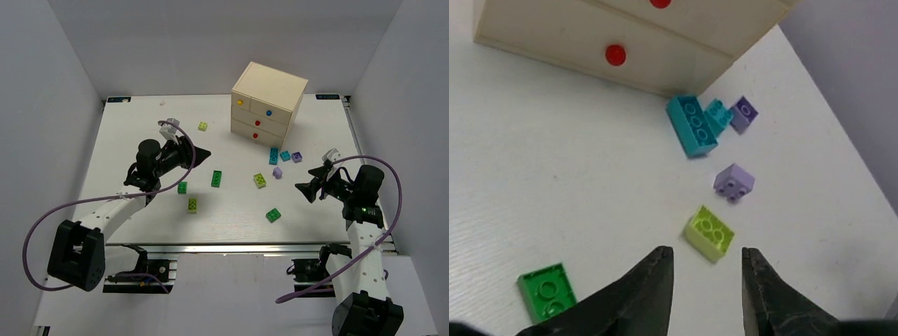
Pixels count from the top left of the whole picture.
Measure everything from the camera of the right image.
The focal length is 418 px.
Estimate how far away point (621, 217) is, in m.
0.38
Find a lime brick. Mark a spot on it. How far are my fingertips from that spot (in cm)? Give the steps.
Where the fingertips would meet: pixel (706, 257), depth ≈ 14.9 cm
Lime brick: pixel (709, 233), depth ≈ 40.9 cm
Ahead = object depth − fingertip depth = 40.9 − 14.9 = 26.0 cm
Right of the fingertips ≈ -0.6 cm
Down from the fingertips ≈ 0.7 cm
Straight-line distance = √(ahead² + right² + down²) = √(26.0² + (-0.6)² + 0.7²) = 26.0 cm
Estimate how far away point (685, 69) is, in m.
0.44
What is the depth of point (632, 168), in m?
0.41
